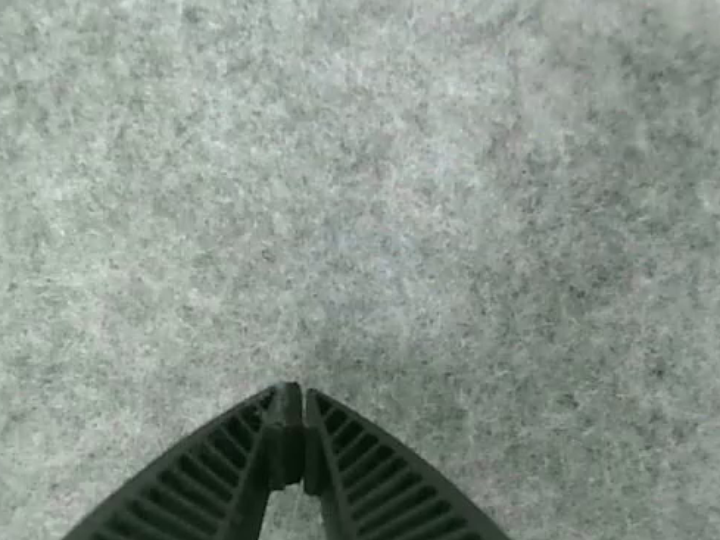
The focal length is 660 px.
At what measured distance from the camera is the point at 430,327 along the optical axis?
13.9 cm

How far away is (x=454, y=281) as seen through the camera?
0.14 metres

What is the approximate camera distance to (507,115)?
0.478ft

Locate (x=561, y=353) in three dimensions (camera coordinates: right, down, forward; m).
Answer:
(0.042, 0.018, 0.140)

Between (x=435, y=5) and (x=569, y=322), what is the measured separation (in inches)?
2.94

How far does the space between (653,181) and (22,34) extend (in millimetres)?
138

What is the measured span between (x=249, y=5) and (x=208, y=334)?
7.1 cm

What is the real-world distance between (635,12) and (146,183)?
0.11 meters

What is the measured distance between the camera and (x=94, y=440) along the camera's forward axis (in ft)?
0.43

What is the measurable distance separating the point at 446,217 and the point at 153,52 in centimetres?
7.2

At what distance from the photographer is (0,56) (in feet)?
0.46

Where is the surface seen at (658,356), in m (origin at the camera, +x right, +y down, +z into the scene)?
(0.063, 0.018, 0.141)

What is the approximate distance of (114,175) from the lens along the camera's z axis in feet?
0.46

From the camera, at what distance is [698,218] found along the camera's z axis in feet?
0.48

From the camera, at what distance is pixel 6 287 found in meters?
0.14

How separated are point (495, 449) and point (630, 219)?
0.06 m

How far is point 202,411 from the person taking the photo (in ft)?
0.44

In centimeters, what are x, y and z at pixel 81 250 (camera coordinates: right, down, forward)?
(-5.8, -0.4, 13.7)
